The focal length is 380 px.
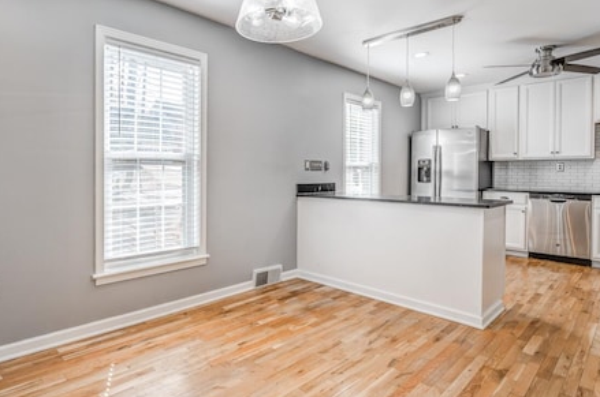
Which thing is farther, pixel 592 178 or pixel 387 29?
pixel 592 178

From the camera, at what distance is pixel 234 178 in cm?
344

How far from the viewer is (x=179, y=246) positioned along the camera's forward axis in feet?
10.0

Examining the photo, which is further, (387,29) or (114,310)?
(387,29)

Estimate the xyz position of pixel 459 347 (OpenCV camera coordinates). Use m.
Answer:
(1.05, 0.99, 2.75)

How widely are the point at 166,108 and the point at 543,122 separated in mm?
5158

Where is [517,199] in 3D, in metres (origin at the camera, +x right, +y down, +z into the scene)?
(2.92, -0.01, 5.58)

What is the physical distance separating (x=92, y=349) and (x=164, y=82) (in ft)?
6.53

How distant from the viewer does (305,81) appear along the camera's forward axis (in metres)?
4.22

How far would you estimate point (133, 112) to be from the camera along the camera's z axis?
2.65 meters

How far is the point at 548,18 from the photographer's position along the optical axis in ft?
11.3

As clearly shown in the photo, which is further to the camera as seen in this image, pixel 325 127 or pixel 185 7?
pixel 325 127

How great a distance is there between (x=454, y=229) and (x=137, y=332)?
2.55 metres

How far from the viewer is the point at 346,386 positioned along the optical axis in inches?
85.6

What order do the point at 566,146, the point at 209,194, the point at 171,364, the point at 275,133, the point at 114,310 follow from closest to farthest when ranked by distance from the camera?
the point at 171,364, the point at 114,310, the point at 209,194, the point at 275,133, the point at 566,146

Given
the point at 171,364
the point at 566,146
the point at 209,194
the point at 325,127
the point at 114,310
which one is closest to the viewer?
the point at 171,364

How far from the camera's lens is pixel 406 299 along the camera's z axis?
345 cm

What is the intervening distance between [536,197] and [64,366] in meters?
5.68

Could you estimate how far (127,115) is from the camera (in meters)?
2.62

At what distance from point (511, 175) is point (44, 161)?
625cm

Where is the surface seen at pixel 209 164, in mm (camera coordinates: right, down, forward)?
(-808, -305, 3208)

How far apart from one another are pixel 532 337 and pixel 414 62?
10.4ft

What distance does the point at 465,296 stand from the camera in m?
3.16
